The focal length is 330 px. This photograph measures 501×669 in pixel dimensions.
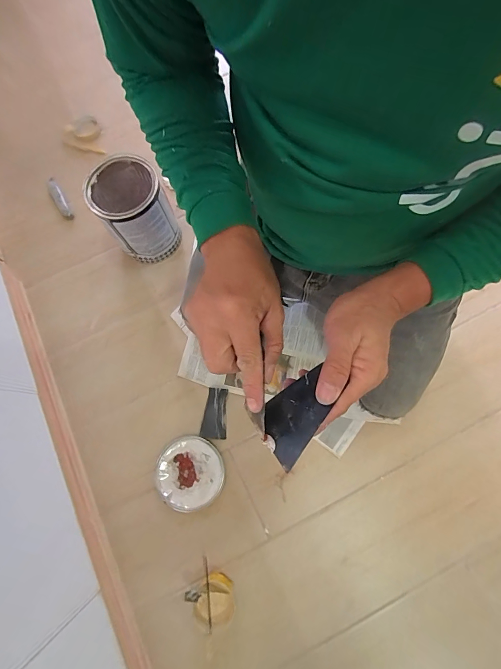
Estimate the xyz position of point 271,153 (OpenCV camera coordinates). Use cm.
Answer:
(2.0, -17.1, 31.4)

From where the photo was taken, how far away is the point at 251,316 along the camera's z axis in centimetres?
27.5

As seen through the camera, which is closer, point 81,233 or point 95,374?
point 95,374

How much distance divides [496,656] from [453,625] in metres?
0.08

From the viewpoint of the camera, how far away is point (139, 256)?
846mm

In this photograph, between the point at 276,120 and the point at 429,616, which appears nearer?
the point at 276,120

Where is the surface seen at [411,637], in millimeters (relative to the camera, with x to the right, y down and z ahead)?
(311, 585, 641)

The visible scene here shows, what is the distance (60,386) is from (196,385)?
31.8 centimetres

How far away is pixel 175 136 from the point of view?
0.33m

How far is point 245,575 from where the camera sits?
666 millimetres

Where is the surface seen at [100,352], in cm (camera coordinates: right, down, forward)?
(-36.9, 4.4, 81.5)

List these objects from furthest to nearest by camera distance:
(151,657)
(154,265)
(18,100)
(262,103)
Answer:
(18,100) > (154,265) > (151,657) > (262,103)

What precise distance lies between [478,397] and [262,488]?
52.2 cm

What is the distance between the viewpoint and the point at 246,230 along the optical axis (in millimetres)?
324

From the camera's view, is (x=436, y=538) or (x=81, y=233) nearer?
(x=436, y=538)

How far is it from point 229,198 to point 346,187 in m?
0.11

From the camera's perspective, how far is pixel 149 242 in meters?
0.78

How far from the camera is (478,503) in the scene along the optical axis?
2.229 feet

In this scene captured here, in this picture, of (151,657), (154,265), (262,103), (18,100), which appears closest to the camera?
(262,103)

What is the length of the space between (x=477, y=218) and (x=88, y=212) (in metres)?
0.94

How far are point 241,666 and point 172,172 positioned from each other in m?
0.83

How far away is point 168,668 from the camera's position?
0.62 m

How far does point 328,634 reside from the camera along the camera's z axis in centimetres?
64.1
